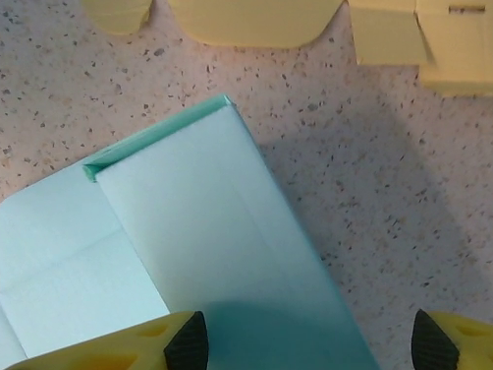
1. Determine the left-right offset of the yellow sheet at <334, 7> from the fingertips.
0.5 in to the right
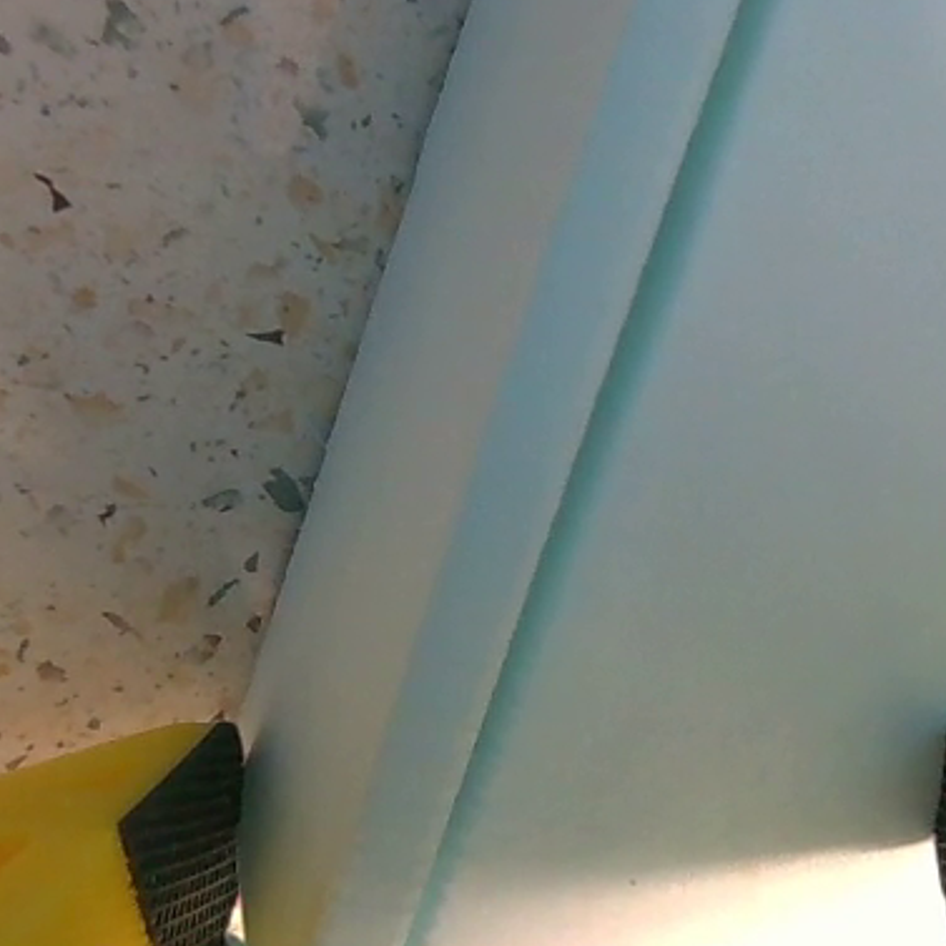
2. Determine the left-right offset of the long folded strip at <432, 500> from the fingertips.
0.4 in to the left
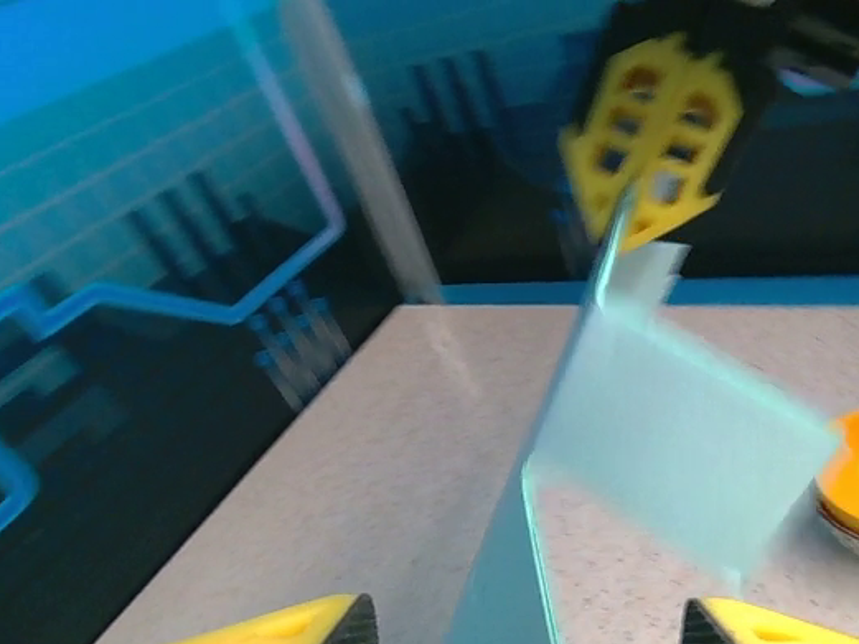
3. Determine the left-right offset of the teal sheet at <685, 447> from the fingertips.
1.0 in to the right
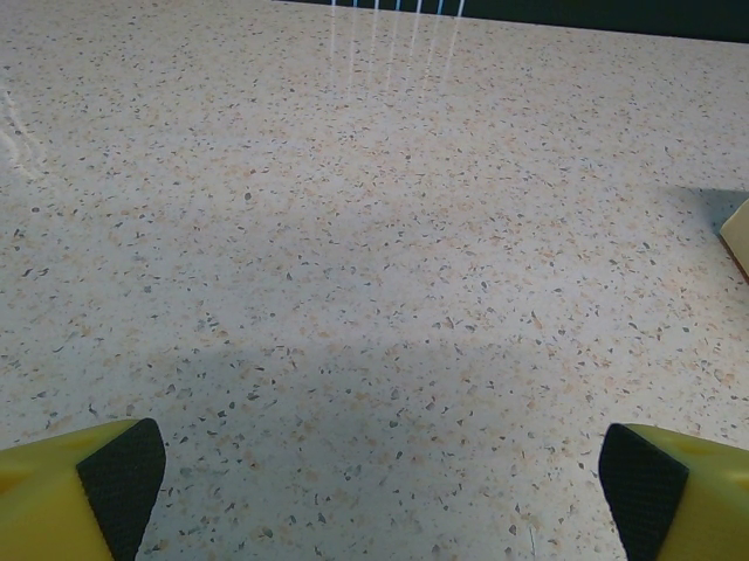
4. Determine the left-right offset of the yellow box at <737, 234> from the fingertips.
7.4 in to the right
